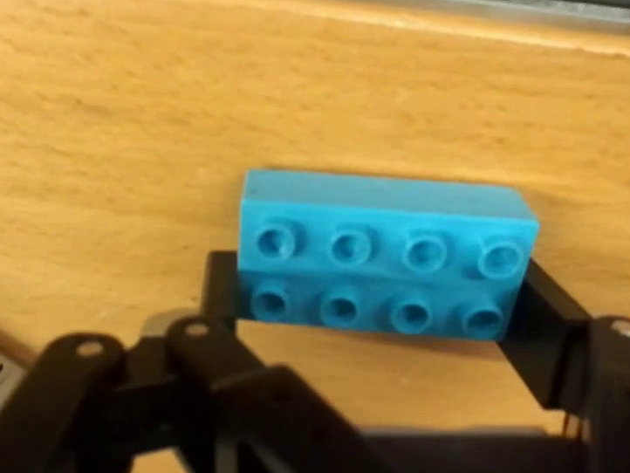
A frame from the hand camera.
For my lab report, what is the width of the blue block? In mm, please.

38

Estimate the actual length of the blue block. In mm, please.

66

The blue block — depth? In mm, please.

148

